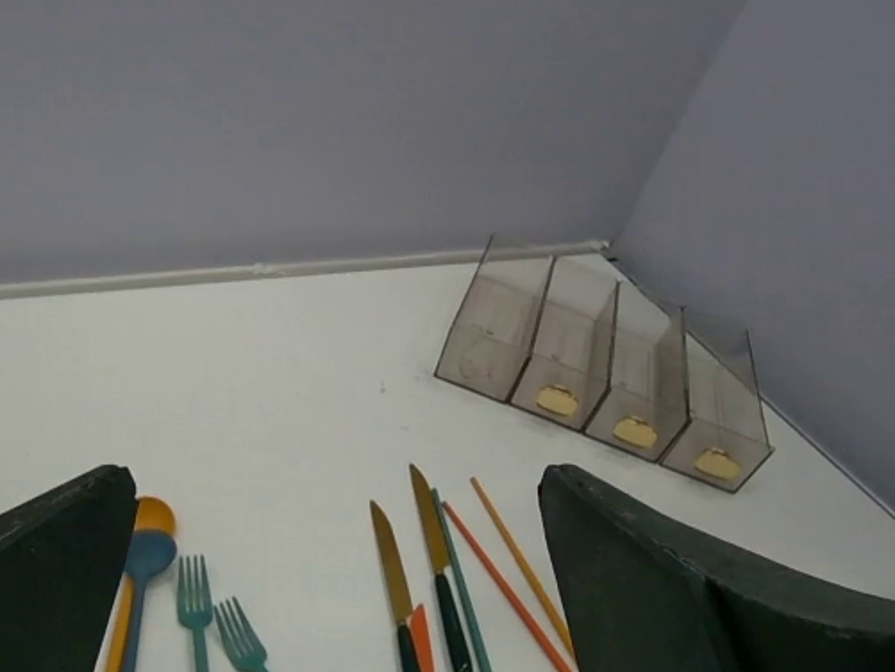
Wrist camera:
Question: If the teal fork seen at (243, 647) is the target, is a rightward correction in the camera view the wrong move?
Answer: yes

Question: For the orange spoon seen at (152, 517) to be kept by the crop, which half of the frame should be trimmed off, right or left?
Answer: right

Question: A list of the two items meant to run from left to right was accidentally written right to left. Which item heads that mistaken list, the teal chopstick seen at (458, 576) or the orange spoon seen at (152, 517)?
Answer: the teal chopstick

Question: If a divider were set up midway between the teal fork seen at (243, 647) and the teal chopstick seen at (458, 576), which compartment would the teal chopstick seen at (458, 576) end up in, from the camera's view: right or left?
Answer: right

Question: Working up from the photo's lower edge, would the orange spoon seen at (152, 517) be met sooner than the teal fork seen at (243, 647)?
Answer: no

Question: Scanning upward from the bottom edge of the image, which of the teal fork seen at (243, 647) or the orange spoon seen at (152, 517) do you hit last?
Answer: the orange spoon

